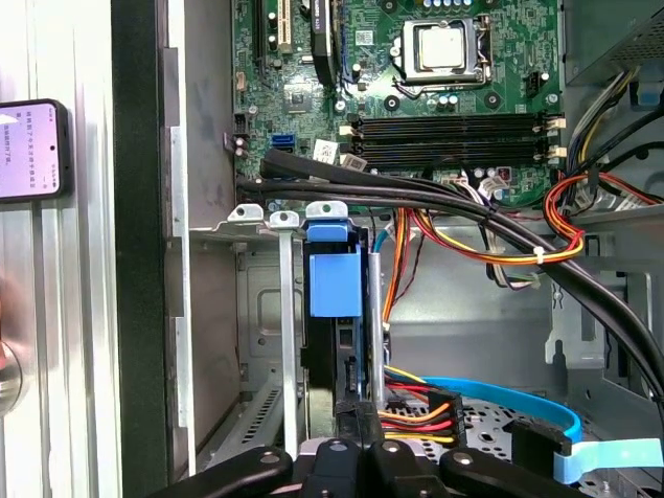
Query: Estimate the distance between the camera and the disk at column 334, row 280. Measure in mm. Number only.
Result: 171
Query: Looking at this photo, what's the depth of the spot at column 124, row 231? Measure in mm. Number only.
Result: 158
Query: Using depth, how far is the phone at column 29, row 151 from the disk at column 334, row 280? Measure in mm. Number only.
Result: 303
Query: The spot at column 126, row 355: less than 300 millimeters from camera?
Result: Yes
